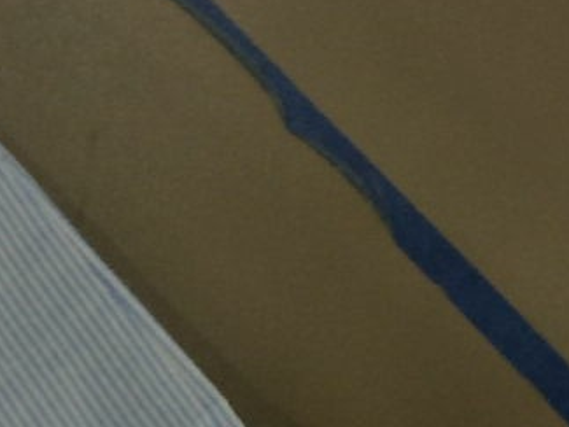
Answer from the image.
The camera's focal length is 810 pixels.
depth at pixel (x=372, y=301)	199 mm
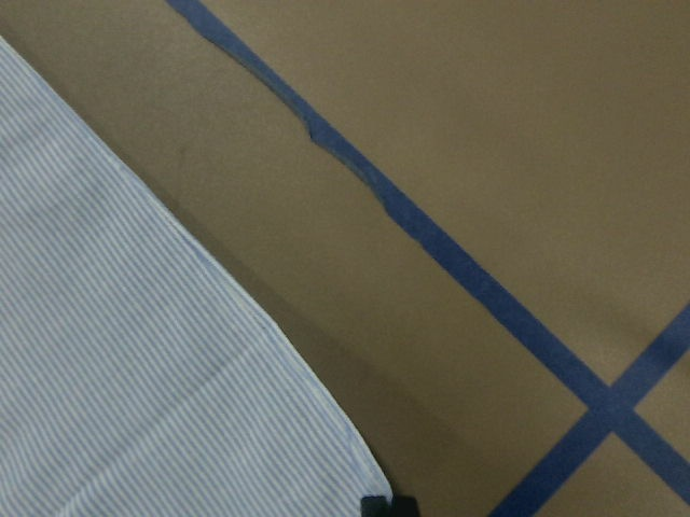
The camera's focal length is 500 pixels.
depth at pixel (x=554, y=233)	180 mm
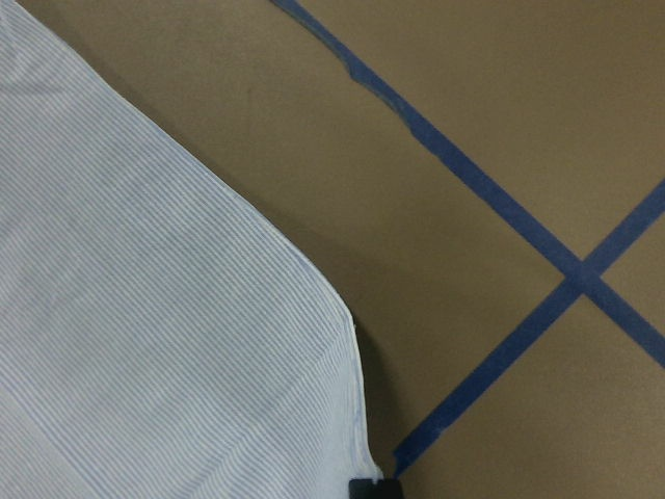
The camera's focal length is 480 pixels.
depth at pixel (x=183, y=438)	219 mm
